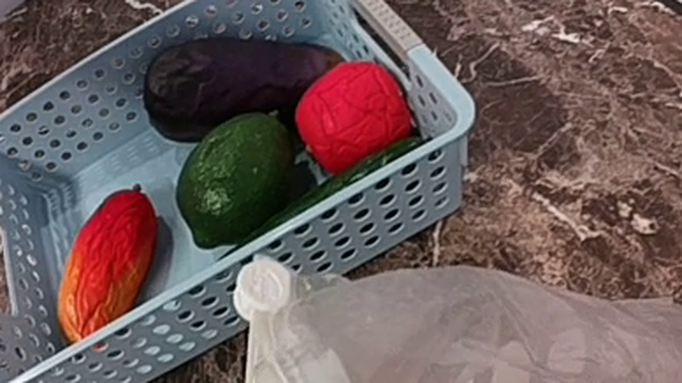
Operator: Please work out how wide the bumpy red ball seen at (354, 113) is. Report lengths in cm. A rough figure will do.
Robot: Around 6 cm, I'd say.
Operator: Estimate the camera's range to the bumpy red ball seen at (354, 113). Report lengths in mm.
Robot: That's 333 mm.
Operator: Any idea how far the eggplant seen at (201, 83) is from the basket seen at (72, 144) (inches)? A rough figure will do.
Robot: My estimate is 5 in.
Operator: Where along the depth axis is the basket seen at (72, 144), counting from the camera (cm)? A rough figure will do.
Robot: 41 cm or so.
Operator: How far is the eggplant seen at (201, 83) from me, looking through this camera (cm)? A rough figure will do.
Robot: I'd say 36 cm.
